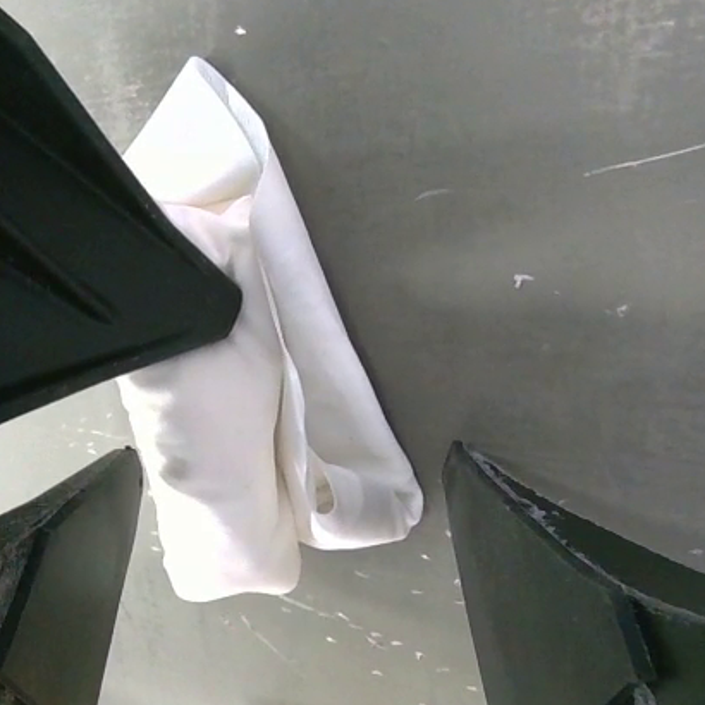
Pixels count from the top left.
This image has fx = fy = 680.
Estimate how much forward motion is left before the fingertips come level with the white cloth at <270, 453>. (in cm) Answer in JSON.
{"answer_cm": 0.9}
How far should you strafe to line up with the white cloth at <270, 453>, in cm? Answer in JSON. Use signs: + is right.
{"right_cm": -0.6}
